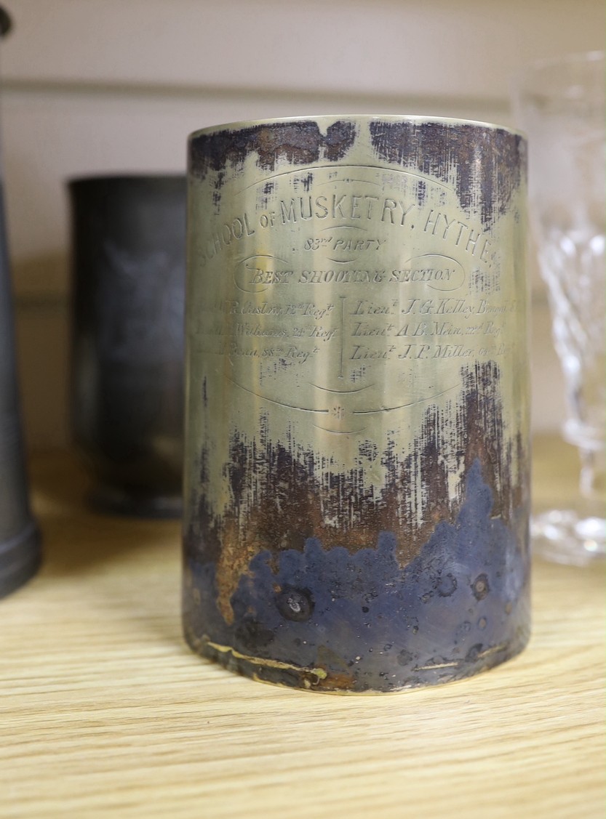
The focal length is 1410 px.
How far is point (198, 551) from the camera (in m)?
0.378
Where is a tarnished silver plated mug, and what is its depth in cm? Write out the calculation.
Location: (356, 399)
Edges: (356, 116), (356, 690)
Size in pixels = 690 − 116 = 574 px
Real size ≈ 14.5 cm
Depth = focal length × real size ÷ size in pixels = 1410 × 14.5 ÷ 574 = 35.6 cm
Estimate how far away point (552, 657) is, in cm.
38.3
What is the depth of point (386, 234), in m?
0.346
